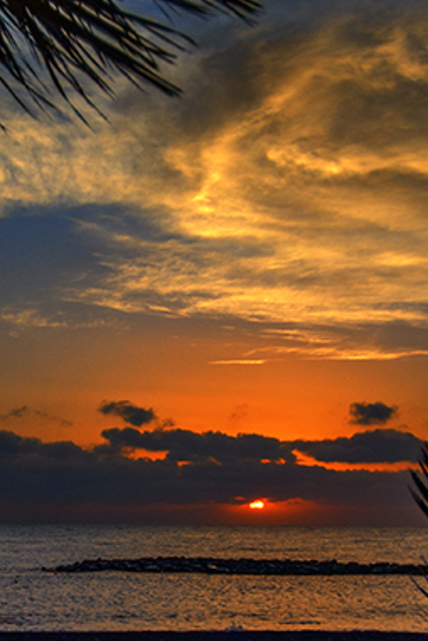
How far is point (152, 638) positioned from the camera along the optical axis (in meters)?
12.2

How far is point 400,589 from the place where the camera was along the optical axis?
27988 millimetres

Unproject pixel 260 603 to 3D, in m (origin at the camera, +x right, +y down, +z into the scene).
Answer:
(1.37, 8.28, 23.39)

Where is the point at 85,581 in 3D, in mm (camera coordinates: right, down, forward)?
(-5108, 10435, 32287)

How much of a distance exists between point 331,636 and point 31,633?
15.5 ft

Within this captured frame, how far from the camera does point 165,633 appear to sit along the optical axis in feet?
41.6

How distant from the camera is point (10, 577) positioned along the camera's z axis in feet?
115

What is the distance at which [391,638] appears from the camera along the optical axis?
475 inches

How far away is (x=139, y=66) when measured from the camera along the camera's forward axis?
2.70 meters

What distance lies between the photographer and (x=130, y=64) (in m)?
2.70

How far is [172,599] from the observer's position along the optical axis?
24400 millimetres

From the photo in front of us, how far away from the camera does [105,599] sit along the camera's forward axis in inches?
966

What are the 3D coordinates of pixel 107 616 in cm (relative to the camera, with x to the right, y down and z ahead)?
(-261, 731, 1987)
